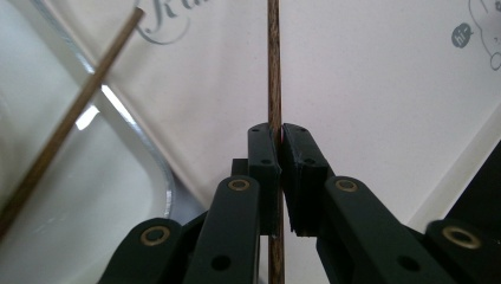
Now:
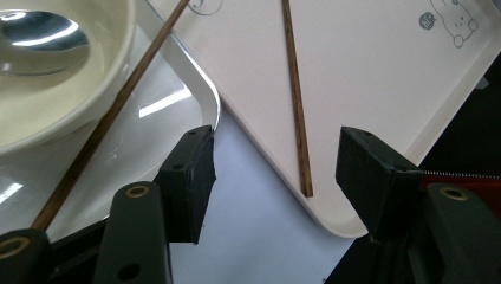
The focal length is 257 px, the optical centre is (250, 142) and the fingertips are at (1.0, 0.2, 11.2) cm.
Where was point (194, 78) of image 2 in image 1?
[139, 147]
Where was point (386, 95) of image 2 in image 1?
[399, 141]
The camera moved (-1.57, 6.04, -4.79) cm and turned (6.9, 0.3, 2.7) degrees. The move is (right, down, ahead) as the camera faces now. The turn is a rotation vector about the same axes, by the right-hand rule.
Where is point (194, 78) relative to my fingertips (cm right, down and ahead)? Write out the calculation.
Match in image 1: (139, 147)
Lens distortion: small
Without the rotation = (139, 147) rotated by (-6.9, -0.3, -2.7) degrees = (137, 184)
Disparity in y = 184 - 78 = 106 px
Pixels from centre = 184 - 142 = 42 px
Depth = (focal length * move down - pixels from centre * move ahead) / disparity = (257 * 6.04 - 42 * (-4.79)) / 106 = (1552.28 - (-201.18)) / 106 = 1753.46 / 106 = 16.5 cm
Right of the camera = (x - centre x) * depth / focal length = (194 - 250) * 16.5 / 257 = -3.6 cm
Down from the camera = (y - centre y) * depth / focal length = (78 - 142) * 16.5 / 257 = -4.1 cm
Offset = (right, down, depth) - fingertips = (-3.6, -4.1, 16.5) - (1.0, 0.2, 11.2) = (-4.6, -4.3, 5.3) cm
Would the fingertips close on that exact spot? no
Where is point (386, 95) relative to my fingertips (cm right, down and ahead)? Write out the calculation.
Match in image 1: (399, 141)
Lens distortion: small
Without the rotation = (399, 141) rotated by (-6.9, -0.3, -2.7) degrees = (398, 165)
Disparity in y = 165 - 95 = 70 px
Pixels from centre = 165 - 142 = 23 px
Depth = (focal length * move down - pixels from centre * move ahead) / disparity = (257 * 6.04 - 23 * (-4.79)) / 70 = (1552.28 - (-110.17)) / 70 = 1662.45 / 70 = 23.7 cm
Right of the camera ~ 12.7 cm
Down from the camera ~ -4.3 cm
Offset = (right, down, depth) - fingertips = (12.7, -4.3, 23.7) - (1.0, 0.2, 11.2) = (11.7, -4.5, 12.5) cm
Would the fingertips close on that exact spot? no
